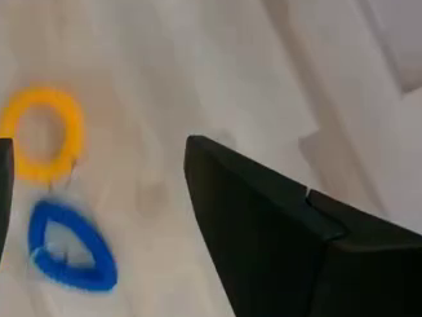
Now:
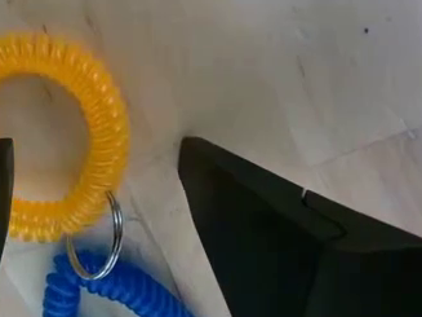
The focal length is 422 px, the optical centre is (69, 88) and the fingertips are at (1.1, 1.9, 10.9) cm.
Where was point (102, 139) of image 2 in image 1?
[73, 139]
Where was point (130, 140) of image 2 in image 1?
[88, 140]
